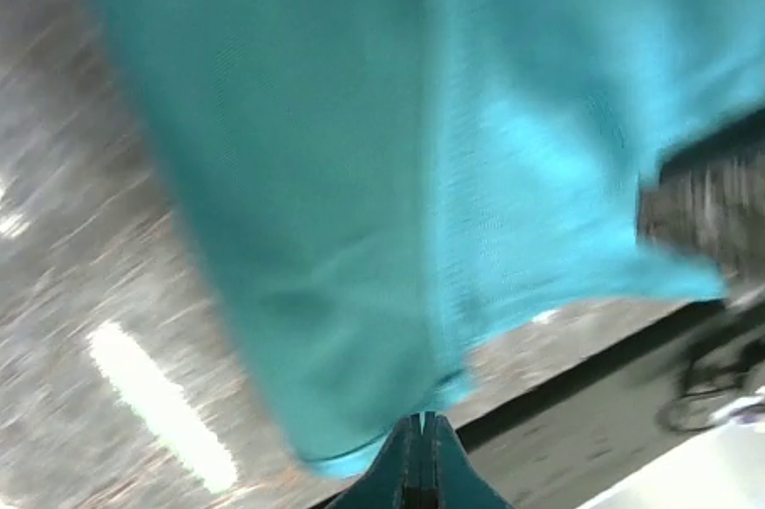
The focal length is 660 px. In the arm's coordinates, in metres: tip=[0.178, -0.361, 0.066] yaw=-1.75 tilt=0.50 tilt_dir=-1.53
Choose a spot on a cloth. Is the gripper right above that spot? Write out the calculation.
Cloth: pixel (410, 133)
Going straight down, the gripper lands at: (337, 303)
Error right in the picture ≈ 0.026 m
Error up in the picture ≈ 0.040 m
Picture right, in the arm's axes = (cos(yaw), sin(yaw)) = (cos(-1.75), sin(-1.75)) = (-0.178, -0.984)
Picture up, in the arm's axes = (-sin(yaw), cos(yaw)) = (0.984, -0.178)
Move = error right * picture right + error up * picture up = 0.026 * (-0.178, -0.984) + 0.040 * (0.984, -0.178) = (0.035, -0.033) m
New position = tip + move = (0.178, -0.361) + (0.035, -0.033) = (0.213, -0.394) m
Distance to move = sqrt(0.035^2 + (-0.033)^2) = 0.048 m
Lined up (within 0.02 m)? 0.048 >= 0.02, so no
